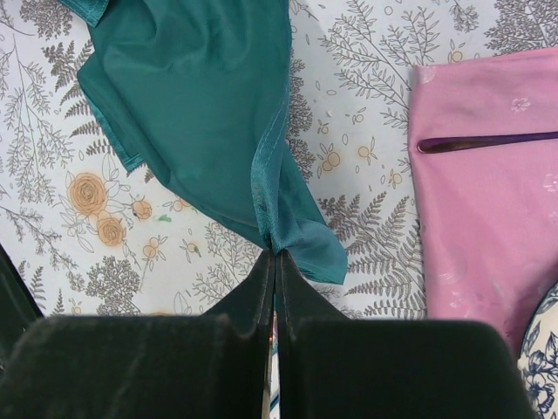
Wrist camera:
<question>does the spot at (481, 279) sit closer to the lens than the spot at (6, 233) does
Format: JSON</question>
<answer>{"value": true}</answer>
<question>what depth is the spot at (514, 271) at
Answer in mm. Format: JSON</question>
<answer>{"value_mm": 258}</answer>
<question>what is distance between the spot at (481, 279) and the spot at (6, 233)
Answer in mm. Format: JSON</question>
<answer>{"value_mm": 436}</answer>
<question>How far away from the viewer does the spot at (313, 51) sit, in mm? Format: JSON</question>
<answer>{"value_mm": 270}</answer>
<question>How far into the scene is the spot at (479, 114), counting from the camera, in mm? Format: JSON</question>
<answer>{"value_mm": 249}</answer>
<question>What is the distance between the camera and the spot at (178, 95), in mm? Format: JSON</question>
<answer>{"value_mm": 277}</answer>
